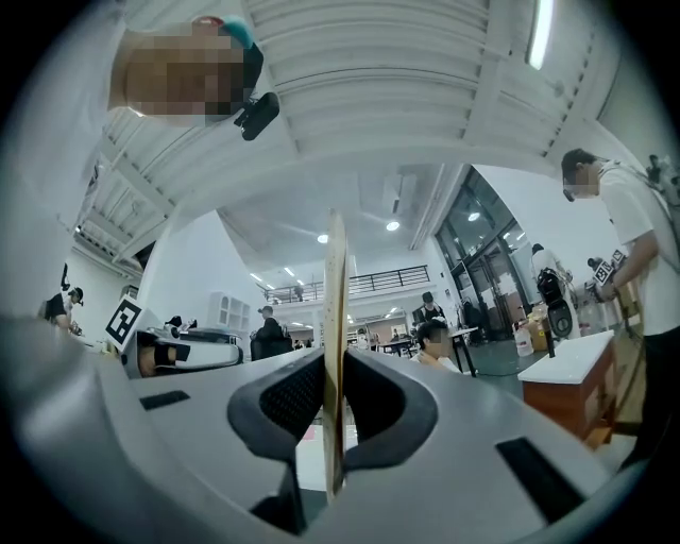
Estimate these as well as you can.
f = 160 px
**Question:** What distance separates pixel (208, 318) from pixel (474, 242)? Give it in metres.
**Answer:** 6.98

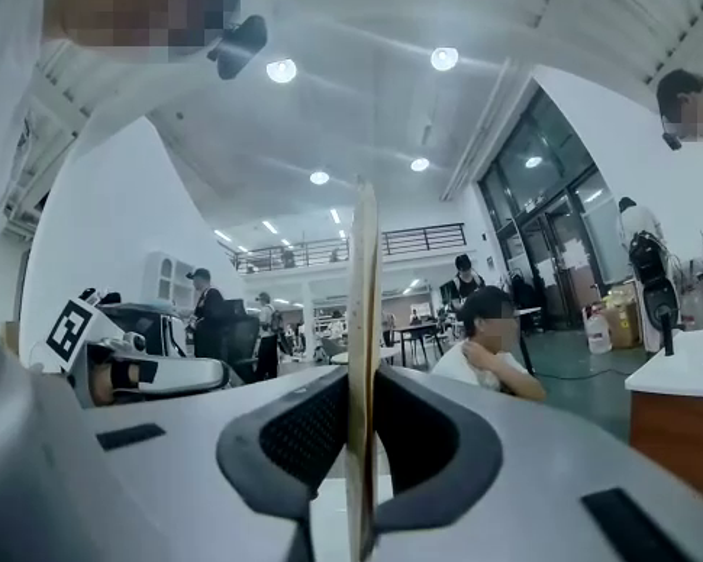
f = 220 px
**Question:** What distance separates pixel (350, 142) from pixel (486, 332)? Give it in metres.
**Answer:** 5.45

